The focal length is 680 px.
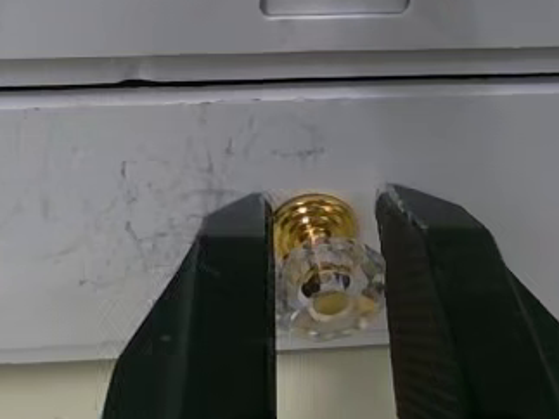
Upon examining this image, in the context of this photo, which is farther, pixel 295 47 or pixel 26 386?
pixel 26 386

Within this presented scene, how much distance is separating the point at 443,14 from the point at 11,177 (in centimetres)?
6.2

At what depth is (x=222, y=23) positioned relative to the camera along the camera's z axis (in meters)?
0.082

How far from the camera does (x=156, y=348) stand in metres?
0.070

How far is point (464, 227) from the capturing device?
84 mm

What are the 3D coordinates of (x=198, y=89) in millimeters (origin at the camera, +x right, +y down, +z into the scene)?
(-11, -16, 91)

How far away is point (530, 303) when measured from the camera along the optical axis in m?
0.071

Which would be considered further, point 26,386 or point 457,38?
point 26,386

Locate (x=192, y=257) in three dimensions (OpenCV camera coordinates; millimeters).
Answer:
(-10, 6, 82)

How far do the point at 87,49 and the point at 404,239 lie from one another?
4.7 centimetres

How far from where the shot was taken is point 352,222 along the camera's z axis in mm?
99

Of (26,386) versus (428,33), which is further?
(26,386)

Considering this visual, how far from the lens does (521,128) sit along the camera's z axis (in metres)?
0.096

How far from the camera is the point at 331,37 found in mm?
84

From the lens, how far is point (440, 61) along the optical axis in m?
0.091

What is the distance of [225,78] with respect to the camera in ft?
0.295

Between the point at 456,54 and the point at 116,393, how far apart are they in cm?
6.0

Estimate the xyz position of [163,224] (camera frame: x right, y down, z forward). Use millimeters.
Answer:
(-17, 2, 103)

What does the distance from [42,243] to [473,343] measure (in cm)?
6.6

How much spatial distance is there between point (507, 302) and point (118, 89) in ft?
0.180
